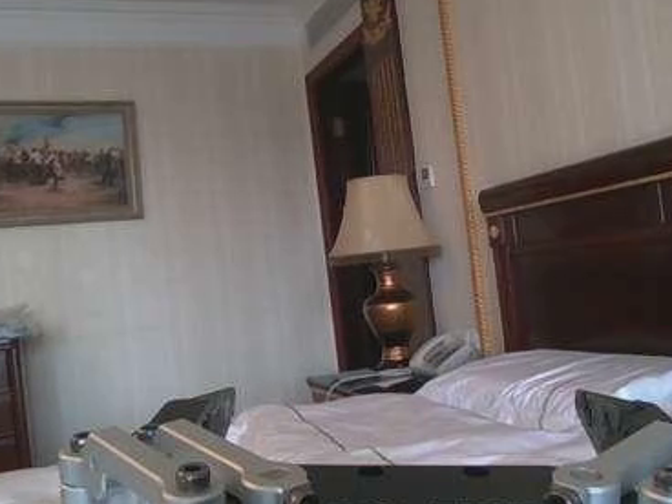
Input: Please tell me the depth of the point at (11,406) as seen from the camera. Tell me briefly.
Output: Depth: 10 feet.
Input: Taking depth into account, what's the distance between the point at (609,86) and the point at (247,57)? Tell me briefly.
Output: It comes to 8 feet.
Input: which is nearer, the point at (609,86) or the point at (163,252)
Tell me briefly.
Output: That would be the point at (609,86).
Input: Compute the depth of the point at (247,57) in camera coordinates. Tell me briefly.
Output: That's 13 feet.
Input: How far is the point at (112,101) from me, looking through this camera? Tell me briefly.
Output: I'd say 12 feet.
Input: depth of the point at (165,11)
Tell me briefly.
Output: 13 feet.
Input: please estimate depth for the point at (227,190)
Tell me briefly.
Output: About 13 feet from the camera.
